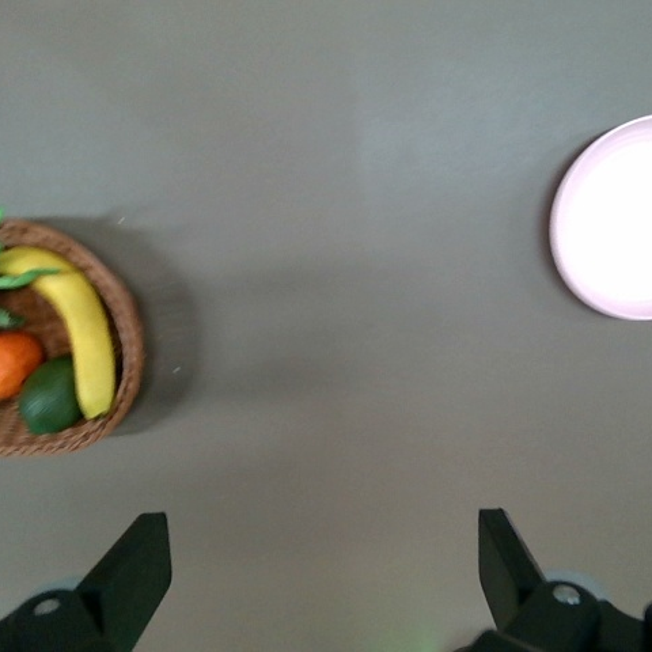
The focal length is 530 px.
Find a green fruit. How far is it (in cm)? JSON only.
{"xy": [49, 408], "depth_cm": 52.1}
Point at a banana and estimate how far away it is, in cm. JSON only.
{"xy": [67, 288], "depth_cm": 51.2}
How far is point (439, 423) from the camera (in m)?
0.589
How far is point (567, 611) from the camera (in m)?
0.098
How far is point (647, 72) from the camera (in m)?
0.495
